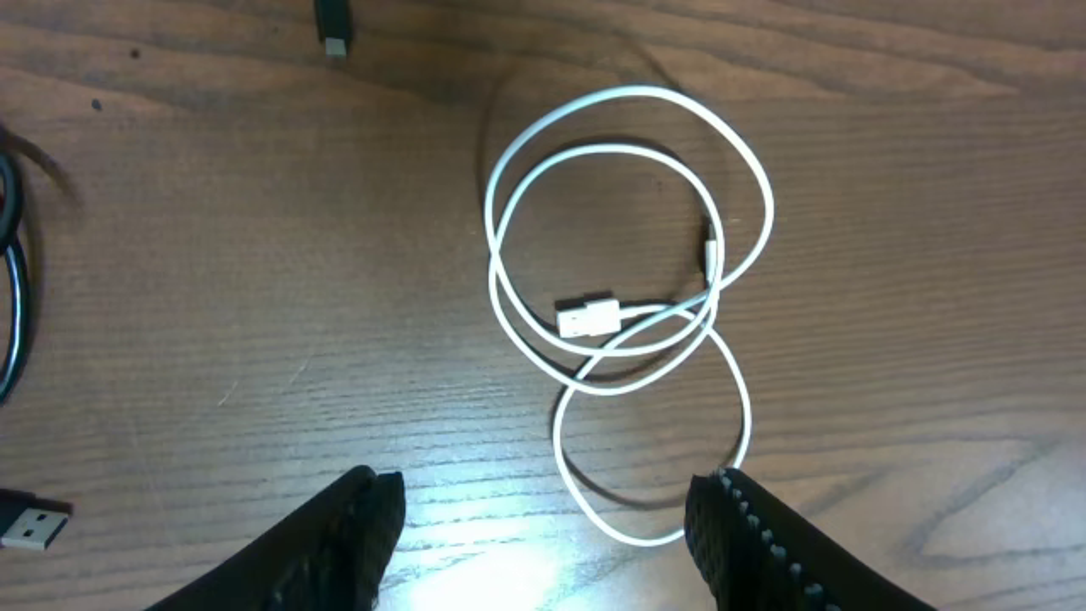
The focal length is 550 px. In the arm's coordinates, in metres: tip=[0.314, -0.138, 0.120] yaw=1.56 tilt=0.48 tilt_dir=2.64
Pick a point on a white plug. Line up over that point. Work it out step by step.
White plug: pixel (594, 319)
Where the gripper would land: (467, 377)
Error right in the image ≈ 0.051 m
Error up in the image ≈ 0.023 m
Image right, in the arm's axes = (cos(yaw), sin(yaw)) = (cos(1.56), sin(1.56)) = (0.011, 1.000)
Image up, in the arm's axes = (-sin(yaw), cos(yaw)) = (-1.000, 0.011)
Move = error right × image right + error up × image up = 0.051 × (0.011, 1.000) + 0.023 × (-1.000, 0.011) = (-0.022, 0.051) m
Target = tip + move = (0.314, -0.138) + (-0.022, 0.051) = (0.292, -0.087) m
Distance to move = √((-0.022)² + 0.051²) = 0.056 m
Lined up before the move (within 0.02 m)? 0.056 ≥ 0.02, so no
